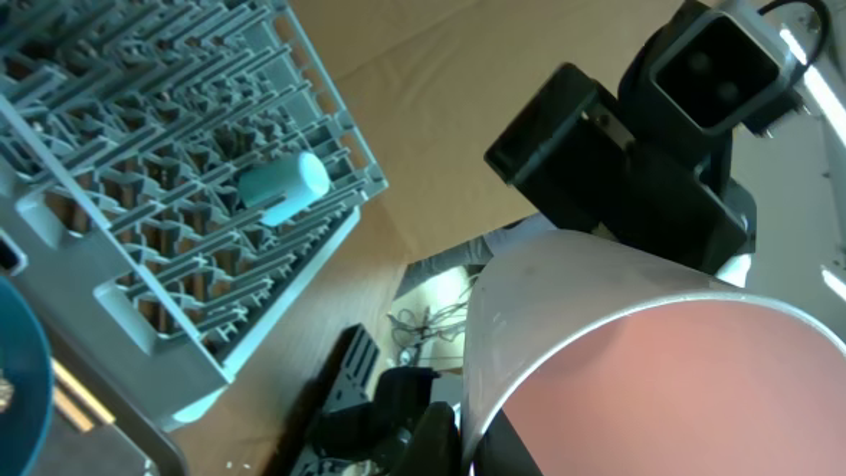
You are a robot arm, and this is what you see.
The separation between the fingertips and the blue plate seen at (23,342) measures 338 mm.
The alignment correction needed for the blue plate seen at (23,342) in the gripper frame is 276 mm left and 103 mm down.
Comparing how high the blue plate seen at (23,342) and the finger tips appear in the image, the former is higher.
